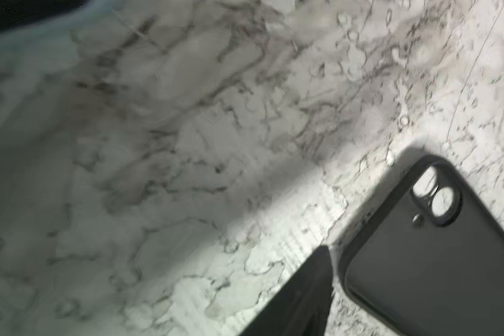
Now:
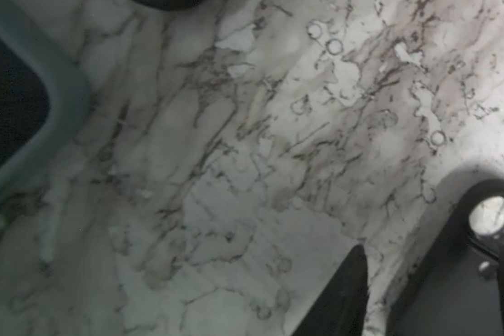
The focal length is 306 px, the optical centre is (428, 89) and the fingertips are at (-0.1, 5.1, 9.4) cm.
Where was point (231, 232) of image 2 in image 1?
[222, 164]
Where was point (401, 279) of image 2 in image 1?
[357, 224]
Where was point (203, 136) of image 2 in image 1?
[224, 71]
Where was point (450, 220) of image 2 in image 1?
[401, 182]
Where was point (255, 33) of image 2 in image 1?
[296, 3]
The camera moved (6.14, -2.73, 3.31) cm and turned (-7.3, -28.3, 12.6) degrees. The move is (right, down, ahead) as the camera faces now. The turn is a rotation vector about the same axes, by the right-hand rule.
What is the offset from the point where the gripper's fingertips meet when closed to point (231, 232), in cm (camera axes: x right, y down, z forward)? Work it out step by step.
Match in image 1: (222, 164)
Lens distortion: small
Corrected for the turn = (222, 164) rotated by (7.3, 28.3, -12.6) degrees = (412, 135)
Shift in x = 412 - 231 = 181 px
Pixels from centre = 412 - 428 = -16 px
Depth = (focal length * move right - pixels from centre * move ahead) / shift = (306 * 6.14 - (-16) * 3.31) / 181 = (1878.84 - (-52.96)) / 181 = 1931.8 / 181 = 10.7 cm
Right of the camera ~ -7.0 cm
Down from the camera ~ 4.7 cm
From the fingertips = (right, down, depth) - fingertips = (-7.0, 4.7, 10.7) - (-0.1, 5.1, 9.4) = (-6.9, -0.4, 1.3) cm
Between the fingers? no
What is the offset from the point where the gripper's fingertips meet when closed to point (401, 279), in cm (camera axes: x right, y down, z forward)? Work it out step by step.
Match in image 1: (357, 224)
Lens distortion: small
Corrected for the turn = (357, 224) rotated by (7.3, 28.3, -12.6) degrees = (537, 178)
Shift in x = 537 - 401 = 136 px
Pixels from centre = 537 - 428 = 109 px
Depth = (focal length * move right - pixels from centre * move ahead) / shift = (306 * 6.14 - 109 * 3.31) / 136 = (1878.84 - 360.79) / 136 = 1518.05 / 136 = 11.2 cm
Right of the camera ~ -1.0 cm
Down from the camera ~ 6.5 cm
From the fingertips = (right, down, depth) - fingertips = (-1.0, 6.5, 11.2) - (-0.1, 5.1, 9.4) = (-0.9, 1.4, 1.8) cm
Between the fingers? no
